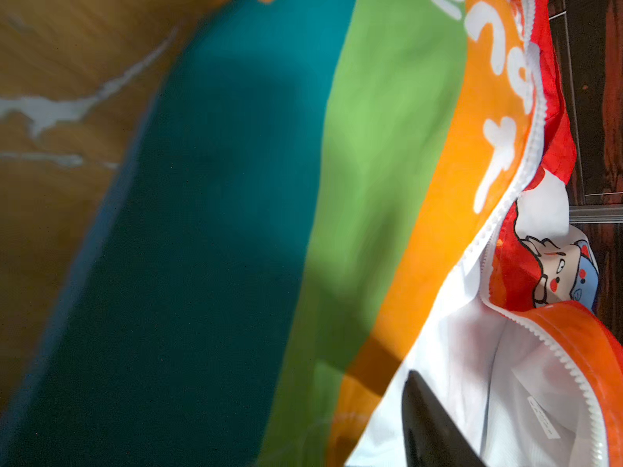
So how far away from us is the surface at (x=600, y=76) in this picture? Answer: 37.4 centimeters
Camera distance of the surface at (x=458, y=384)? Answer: 19.4 centimeters
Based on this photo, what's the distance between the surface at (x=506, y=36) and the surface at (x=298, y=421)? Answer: 15.0 centimeters
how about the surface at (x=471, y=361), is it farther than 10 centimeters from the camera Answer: Yep
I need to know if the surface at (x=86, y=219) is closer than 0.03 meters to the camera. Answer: Nope
